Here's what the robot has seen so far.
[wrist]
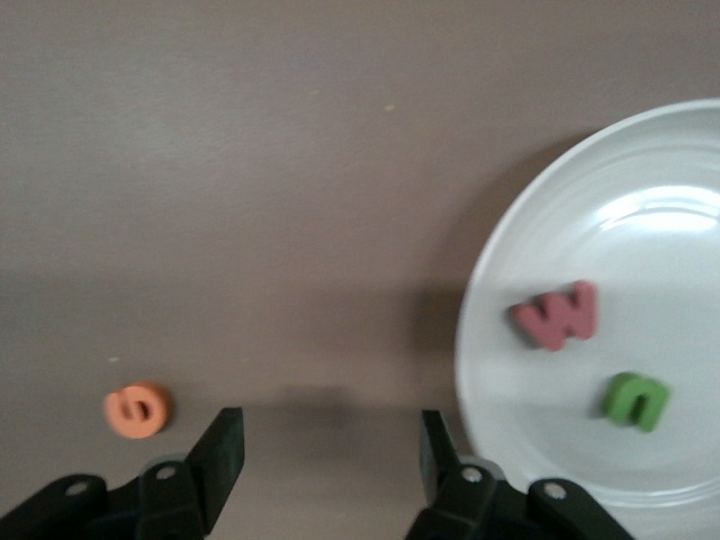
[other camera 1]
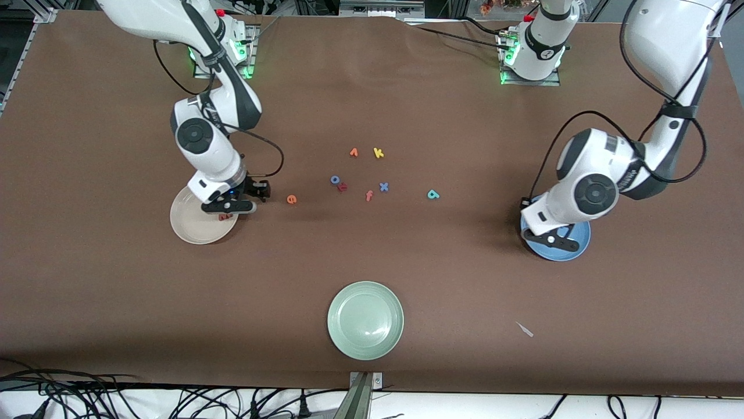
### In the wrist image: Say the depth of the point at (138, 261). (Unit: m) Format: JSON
{"result_m": 0.197}

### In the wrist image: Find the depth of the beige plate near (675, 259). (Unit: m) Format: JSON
{"result_m": 0.192}

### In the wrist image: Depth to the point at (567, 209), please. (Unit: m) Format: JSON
{"result_m": 0.185}

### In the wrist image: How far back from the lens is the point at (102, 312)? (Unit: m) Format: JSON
{"result_m": 0.199}

